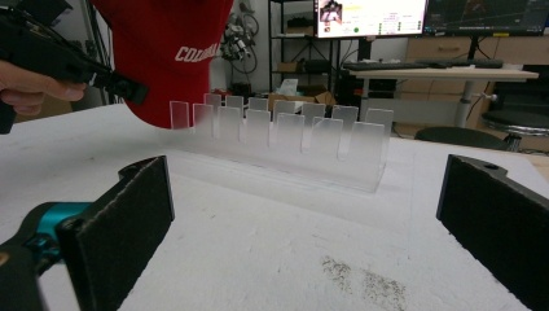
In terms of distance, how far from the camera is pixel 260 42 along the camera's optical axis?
11.442 feet

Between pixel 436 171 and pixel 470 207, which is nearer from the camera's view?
pixel 470 207

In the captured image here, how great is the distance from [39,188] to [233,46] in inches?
124.39

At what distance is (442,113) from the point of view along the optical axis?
174.9 cm

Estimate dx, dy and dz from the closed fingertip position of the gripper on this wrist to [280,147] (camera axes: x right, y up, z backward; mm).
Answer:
(-3, 15, -188)

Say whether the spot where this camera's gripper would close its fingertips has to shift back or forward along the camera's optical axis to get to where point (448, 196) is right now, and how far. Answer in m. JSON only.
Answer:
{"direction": "back", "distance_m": 0.022}

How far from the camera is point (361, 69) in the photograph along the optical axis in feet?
4.65

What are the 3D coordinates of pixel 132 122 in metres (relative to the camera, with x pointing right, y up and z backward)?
(-0.263, 0.060, -0.519)

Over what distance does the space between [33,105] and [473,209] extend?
37.3 centimetres

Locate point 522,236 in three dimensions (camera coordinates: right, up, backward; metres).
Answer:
(0.060, -0.020, -0.067)

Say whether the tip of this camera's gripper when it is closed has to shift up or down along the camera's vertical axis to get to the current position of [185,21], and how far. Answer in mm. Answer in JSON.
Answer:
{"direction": "up", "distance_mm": 146}

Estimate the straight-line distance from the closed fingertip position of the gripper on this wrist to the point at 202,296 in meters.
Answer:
0.10

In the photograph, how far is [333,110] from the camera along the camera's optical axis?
1.071 feet

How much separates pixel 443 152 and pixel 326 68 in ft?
9.62

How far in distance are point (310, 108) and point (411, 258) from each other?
202 millimetres

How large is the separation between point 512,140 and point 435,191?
1.38 metres

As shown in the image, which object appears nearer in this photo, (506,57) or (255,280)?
(255,280)

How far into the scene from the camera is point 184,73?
1.089 feet

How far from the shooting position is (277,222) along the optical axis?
0.744ft

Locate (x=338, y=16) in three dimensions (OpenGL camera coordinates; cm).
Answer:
(37.5, 81.1, -163.9)

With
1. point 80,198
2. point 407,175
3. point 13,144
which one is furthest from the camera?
point 13,144

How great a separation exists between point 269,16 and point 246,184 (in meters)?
3.40

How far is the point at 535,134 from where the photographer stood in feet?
3.94

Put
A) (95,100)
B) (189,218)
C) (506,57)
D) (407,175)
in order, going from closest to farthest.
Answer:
(189,218), (407,175), (506,57), (95,100)

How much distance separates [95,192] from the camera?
27.5 centimetres

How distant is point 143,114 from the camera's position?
347mm

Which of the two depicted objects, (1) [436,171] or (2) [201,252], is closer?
(2) [201,252]
